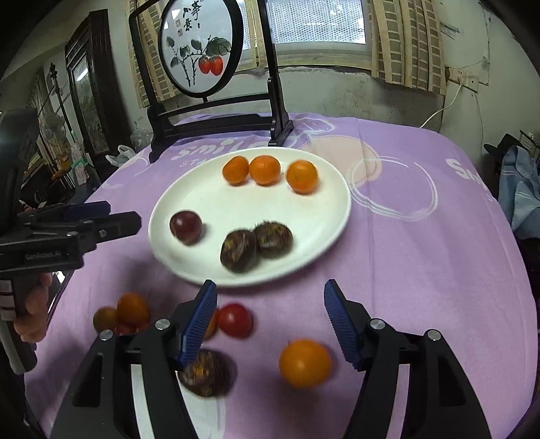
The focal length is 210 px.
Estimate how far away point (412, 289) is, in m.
0.163
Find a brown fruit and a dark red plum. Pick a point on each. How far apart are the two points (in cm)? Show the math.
Brown fruit: at (204, 371), depth ≈ 12.6 cm
Dark red plum: at (185, 227), depth ≈ 21.8 cm
Gap across the image ≈ 12.0 cm
Depth gap = 21.8 - 12.6 = 9.2 cm
Total distance = √(gap across the image² + depth gap²) = √(12.0² + 9.2²) = 15.1 cm
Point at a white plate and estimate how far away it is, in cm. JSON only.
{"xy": [236, 202], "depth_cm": 28.3}
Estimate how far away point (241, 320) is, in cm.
15.6
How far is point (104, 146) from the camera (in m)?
1.134
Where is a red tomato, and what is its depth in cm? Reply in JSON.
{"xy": [235, 320], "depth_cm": 15.5}
